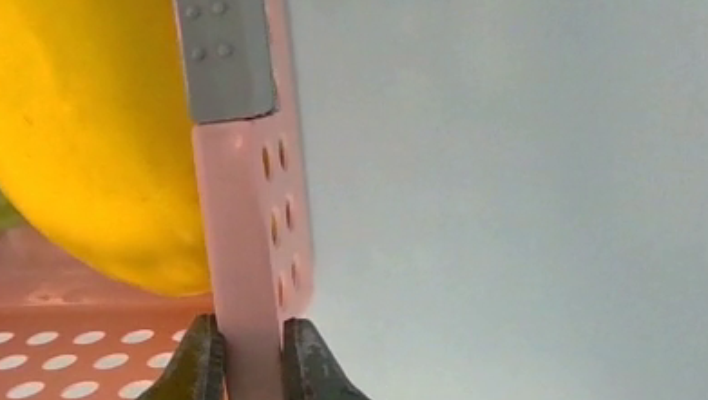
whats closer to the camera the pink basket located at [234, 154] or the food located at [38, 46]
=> pink basket
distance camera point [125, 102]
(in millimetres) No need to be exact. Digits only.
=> 156
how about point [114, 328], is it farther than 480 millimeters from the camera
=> no
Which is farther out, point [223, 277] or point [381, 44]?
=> point [381, 44]
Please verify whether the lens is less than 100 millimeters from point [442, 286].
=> no
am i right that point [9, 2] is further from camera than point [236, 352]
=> yes
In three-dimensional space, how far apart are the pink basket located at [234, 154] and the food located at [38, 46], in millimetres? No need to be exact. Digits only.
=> 63
